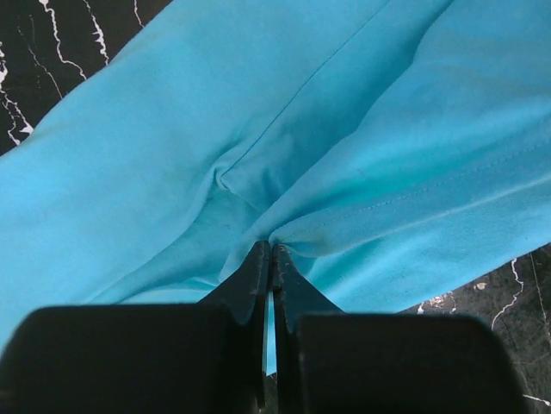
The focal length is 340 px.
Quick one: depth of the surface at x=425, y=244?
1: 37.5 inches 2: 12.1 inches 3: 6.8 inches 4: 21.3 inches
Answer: 3
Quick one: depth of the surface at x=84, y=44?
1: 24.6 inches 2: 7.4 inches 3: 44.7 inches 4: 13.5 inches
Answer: 2
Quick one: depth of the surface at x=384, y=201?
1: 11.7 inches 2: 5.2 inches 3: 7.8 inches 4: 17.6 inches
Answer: 2
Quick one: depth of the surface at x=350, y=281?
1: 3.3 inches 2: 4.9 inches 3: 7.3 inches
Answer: 3
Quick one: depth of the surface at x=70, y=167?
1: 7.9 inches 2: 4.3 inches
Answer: 1
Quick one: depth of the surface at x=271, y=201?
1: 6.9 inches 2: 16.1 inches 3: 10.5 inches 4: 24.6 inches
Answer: 1
